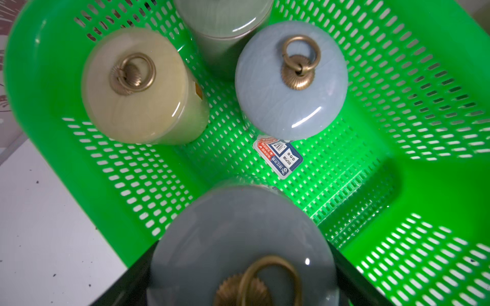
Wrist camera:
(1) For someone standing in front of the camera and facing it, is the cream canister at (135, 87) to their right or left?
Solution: Right.
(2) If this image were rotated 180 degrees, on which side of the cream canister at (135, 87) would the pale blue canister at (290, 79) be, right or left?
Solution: Left.
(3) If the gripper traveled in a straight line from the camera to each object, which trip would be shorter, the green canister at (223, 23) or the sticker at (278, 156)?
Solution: The green canister.
